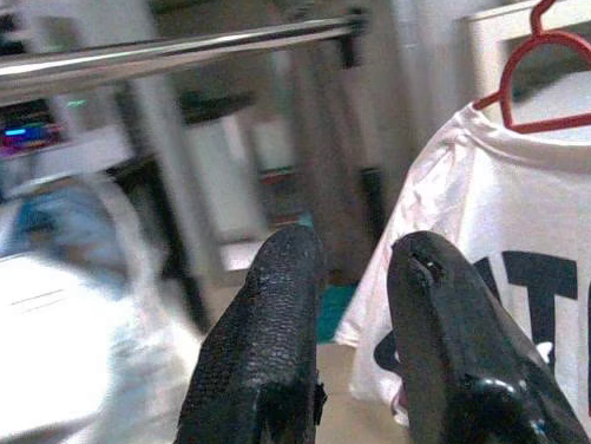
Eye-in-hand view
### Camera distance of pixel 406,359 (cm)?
Approximately 8.5 centimetres.

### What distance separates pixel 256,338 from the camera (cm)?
The camera is 6.4 centimetres from pixel 256,338.

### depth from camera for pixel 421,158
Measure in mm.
About 491 millimetres from the camera.

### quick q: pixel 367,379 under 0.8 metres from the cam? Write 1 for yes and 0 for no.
1

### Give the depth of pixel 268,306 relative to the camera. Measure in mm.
Somewhere near 69 millimetres.

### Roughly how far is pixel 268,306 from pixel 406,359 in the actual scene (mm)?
About 31 millimetres apart.

